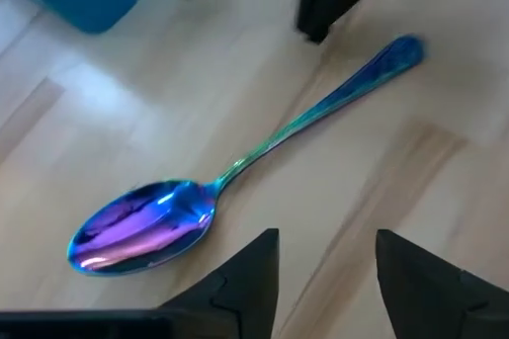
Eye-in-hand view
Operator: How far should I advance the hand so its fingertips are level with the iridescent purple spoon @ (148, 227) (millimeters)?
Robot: 42 millimeters in the pointing direction.
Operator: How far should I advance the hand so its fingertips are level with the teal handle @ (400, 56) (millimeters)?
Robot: 99 millimeters in the pointing direction.
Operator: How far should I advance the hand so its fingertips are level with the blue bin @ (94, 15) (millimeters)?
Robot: 142 millimeters in the pointing direction.
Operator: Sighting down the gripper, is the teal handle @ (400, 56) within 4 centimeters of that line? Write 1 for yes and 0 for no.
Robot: 0
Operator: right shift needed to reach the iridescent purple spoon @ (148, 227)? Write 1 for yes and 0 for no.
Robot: 0
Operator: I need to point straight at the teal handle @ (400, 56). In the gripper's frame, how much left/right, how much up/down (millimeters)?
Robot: Go 46 millimeters right and 61 millimeters up.
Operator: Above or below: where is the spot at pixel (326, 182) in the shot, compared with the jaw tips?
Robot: The spot at pixel (326, 182) appears above the jaw tips in the shot.
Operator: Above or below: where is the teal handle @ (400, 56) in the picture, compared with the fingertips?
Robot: In the picture, the teal handle @ (400, 56) is above the fingertips.
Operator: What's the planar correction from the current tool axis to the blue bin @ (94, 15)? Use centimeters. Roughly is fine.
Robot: You'd move 15 centimeters left and 9 centimeters up.
